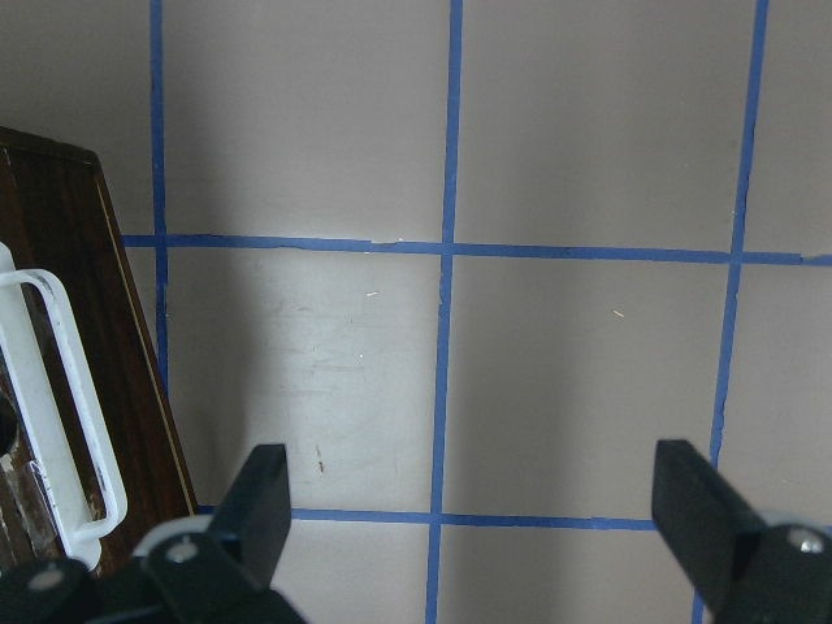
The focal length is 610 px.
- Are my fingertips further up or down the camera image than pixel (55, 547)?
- Up.
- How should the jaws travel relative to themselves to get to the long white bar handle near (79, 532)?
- 22.1 cm left, 13.3 cm down and 17.3 cm forward.
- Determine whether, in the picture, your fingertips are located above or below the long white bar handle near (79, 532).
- Above.
